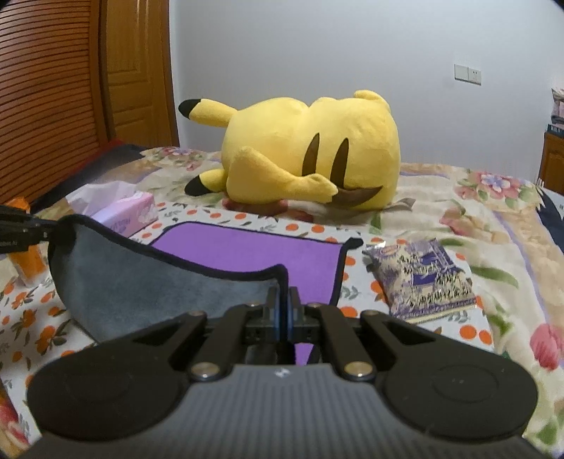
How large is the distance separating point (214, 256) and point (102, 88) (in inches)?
35.49

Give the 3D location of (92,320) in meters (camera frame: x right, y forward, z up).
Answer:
(-0.194, 0.201, -0.089)

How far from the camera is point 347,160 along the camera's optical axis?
1.449 feet

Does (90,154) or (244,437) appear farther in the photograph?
(90,154)

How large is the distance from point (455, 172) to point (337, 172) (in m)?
0.480

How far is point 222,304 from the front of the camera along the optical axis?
17.1cm

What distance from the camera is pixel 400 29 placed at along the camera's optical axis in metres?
1.012

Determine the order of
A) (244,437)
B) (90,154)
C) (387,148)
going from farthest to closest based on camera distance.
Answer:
(90,154) > (387,148) > (244,437)

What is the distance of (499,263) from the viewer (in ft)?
1.061

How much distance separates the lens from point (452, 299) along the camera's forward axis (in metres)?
0.247

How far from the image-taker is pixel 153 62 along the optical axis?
1.402 metres

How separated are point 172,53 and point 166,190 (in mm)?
1617

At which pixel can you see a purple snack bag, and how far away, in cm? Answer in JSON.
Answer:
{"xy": [423, 278], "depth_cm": 25.9}

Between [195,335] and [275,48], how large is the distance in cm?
170.1

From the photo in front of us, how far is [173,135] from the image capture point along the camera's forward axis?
1792 millimetres

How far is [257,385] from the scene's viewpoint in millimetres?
51

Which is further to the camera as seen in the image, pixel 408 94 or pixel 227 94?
pixel 227 94

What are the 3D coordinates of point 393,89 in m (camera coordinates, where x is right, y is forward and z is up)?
(0.618, 1.216, 0.798)
